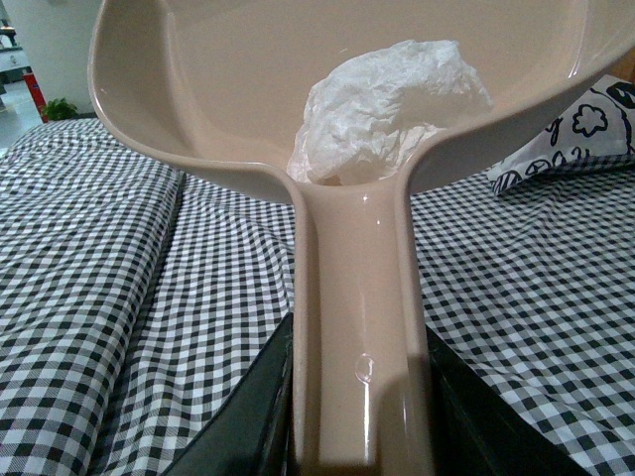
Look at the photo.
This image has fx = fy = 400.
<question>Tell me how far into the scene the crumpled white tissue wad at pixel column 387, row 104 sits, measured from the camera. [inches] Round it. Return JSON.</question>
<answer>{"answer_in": 5}</answer>
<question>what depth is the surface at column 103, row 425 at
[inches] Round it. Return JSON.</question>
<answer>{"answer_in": 15}</answer>
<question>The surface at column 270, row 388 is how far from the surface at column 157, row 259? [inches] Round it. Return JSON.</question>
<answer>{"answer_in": 24}</answer>
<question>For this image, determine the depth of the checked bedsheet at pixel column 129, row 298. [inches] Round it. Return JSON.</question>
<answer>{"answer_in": 19}</answer>
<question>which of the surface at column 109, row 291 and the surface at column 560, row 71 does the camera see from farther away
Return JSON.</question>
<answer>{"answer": "surface at column 109, row 291"}</answer>
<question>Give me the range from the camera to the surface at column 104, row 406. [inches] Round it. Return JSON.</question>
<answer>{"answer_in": 15}</answer>
